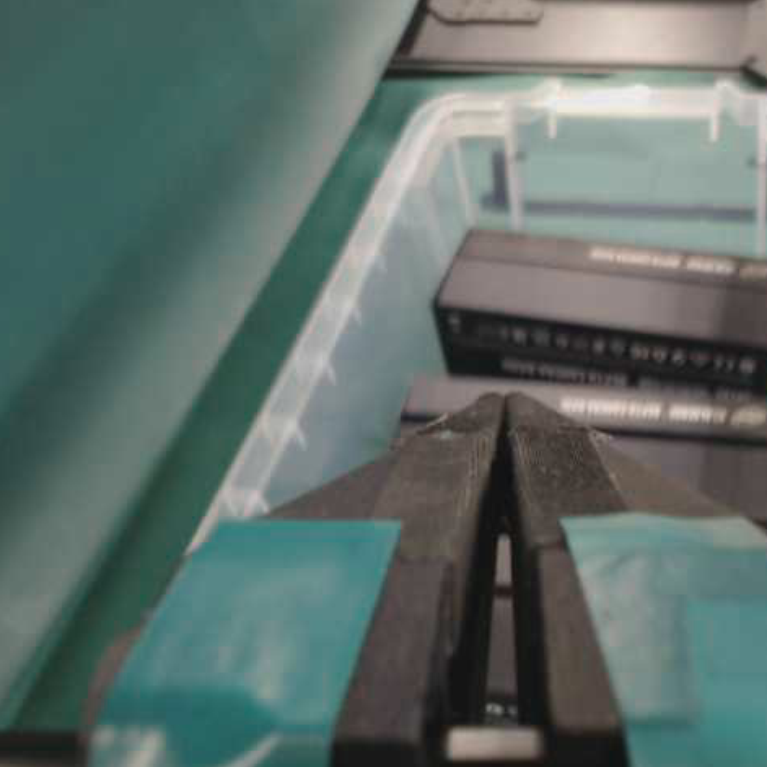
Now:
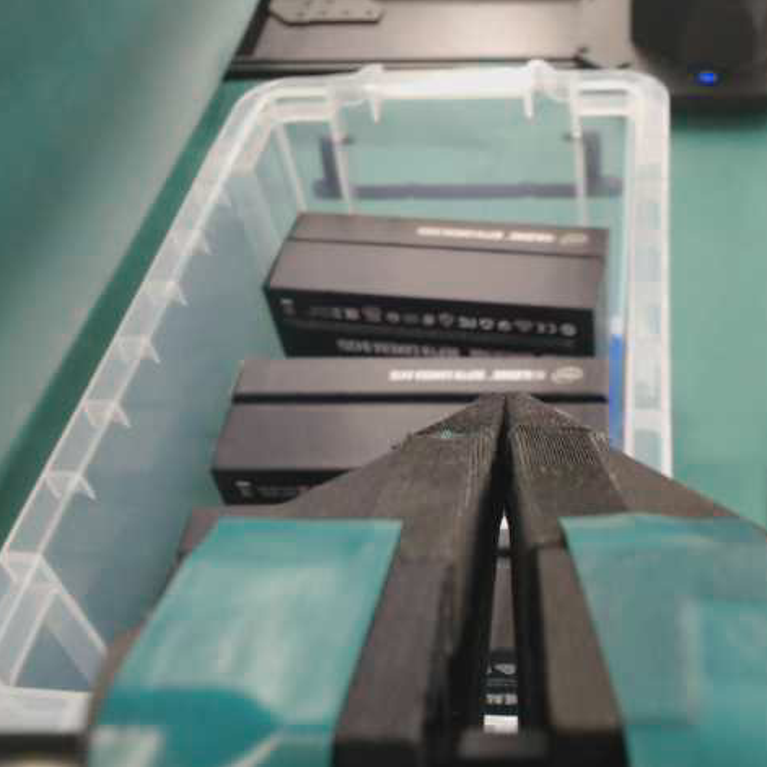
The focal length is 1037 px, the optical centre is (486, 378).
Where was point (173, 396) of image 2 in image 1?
[344, 415]
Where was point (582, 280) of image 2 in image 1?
[764, 316]
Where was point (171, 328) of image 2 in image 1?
[347, 344]
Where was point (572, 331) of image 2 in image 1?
[751, 368]
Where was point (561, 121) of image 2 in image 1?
[746, 146]
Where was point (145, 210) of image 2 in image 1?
[303, 210]
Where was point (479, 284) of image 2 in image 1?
[654, 313]
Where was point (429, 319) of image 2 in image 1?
[598, 347]
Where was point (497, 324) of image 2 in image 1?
[671, 357]
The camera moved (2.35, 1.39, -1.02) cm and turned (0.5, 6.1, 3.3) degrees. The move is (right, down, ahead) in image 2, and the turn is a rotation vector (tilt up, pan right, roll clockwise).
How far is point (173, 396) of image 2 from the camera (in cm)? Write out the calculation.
Match in image 1: (344, 415)
Lens distortion: small
Without the rotation = (344, 415) rotated by (-0.5, -6.1, -3.3) degrees = (232, 436)
Parallax in x = 232 − 173 = 59 px
Pixels from centre = 232 − 486 = -254 px
Depth = (focal length × move right − pixels from centre × move ahead) ÷ parallax = (1037 × 2.35 − (-254) × (-1.02)) ÷ 59 = (2436.95 − 259.08) ÷ 59 = 2177.87 ÷ 59 = 36.9 cm
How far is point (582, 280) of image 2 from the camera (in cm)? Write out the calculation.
Match in image 1: (764, 316)
Lens distortion: small
Without the rotation = (764, 316) rotated by (-0.5, -6.1, -3.3) degrees = (645, 314)
Parallax in x = 645 − 582 = 63 px
Pixels from centre = 645 − 486 = 159 px
Depth = (focal length × move right − pixels from centre × move ahead) ÷ parallax = (1037 × 2.35 − 159 × (-1.02)) ÷ 63 = (2436.95 − (-162.18)) ÷ 63 = 2599.13 ÷ 63 = 41.3 cm
